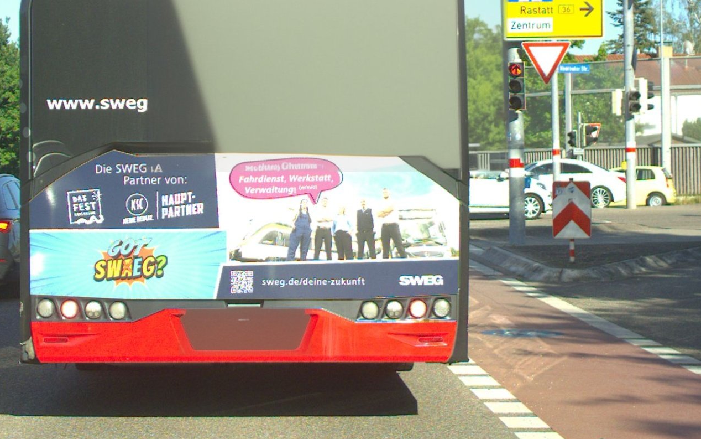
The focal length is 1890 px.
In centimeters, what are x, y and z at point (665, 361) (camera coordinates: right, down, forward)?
(247, 110, 1498)

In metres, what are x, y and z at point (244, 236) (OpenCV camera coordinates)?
(-0.59, 0.09, 10.51)

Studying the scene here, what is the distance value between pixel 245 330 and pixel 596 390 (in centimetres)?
320

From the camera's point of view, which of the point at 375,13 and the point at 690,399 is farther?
the point at 690,399

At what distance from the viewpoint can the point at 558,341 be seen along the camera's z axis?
1646 cm

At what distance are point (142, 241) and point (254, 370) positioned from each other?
7.85ft

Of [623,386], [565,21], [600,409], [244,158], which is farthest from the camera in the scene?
[565,21]

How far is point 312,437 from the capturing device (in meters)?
10.7

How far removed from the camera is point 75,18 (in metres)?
10.5

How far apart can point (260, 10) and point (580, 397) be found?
146 inches

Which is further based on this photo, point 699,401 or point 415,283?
point 699,401

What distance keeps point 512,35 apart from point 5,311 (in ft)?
48.3

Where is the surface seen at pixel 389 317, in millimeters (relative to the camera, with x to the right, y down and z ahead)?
(218, 544, 10613)

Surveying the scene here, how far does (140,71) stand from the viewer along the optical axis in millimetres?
10488

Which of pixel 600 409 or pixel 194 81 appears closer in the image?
pixel 194 81

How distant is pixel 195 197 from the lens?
34.4 ft

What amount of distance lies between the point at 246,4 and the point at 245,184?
0.99m

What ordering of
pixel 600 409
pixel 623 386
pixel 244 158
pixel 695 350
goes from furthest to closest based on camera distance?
pixel 695 350, pixel 623 386, pixel 600 409, pixel 244 158

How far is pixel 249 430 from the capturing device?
11.0 metres

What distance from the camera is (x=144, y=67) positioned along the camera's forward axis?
10464mm

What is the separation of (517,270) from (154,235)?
15935mm

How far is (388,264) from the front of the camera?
10.6 meters

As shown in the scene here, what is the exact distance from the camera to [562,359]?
49.2ft
